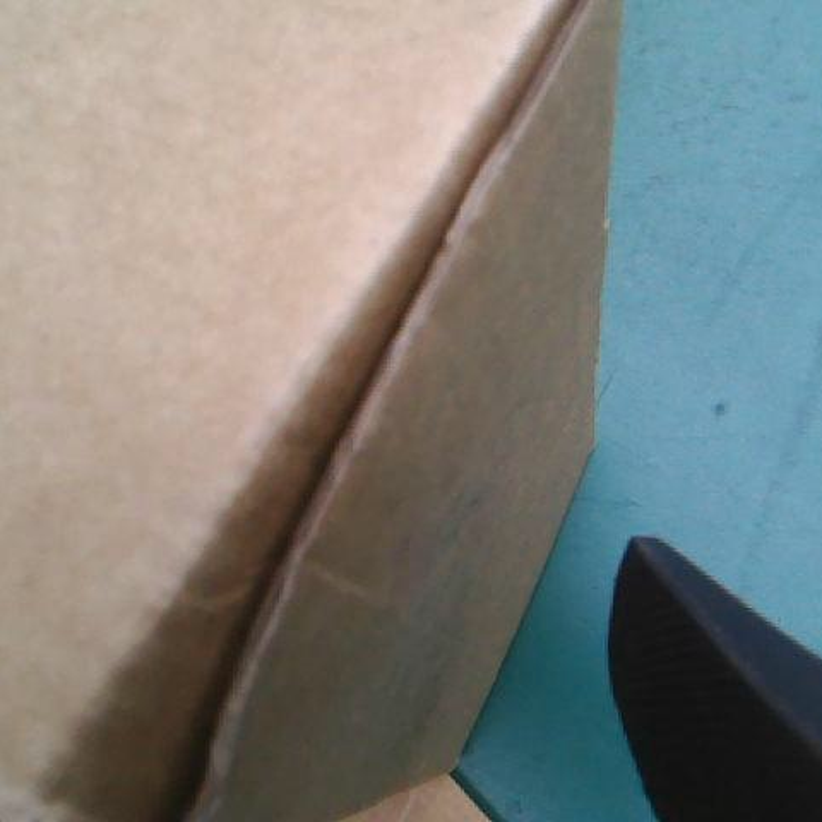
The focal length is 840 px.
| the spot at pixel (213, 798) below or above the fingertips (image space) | below |
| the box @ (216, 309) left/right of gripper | left |
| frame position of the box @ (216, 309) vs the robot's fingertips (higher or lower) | higher |
